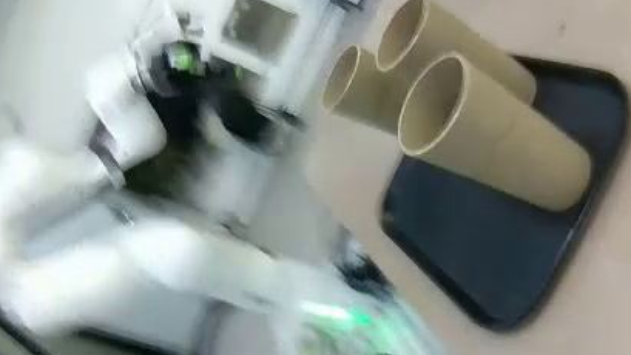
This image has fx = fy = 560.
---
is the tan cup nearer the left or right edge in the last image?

right

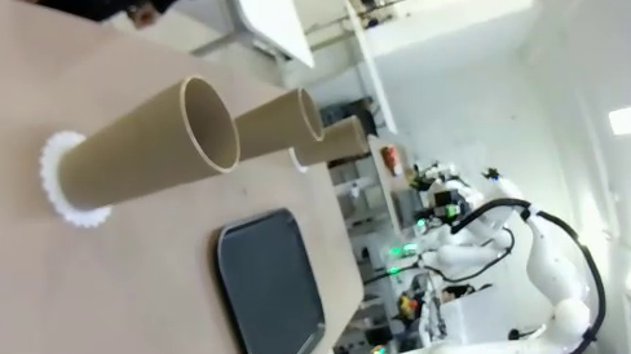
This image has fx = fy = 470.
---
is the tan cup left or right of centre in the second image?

left

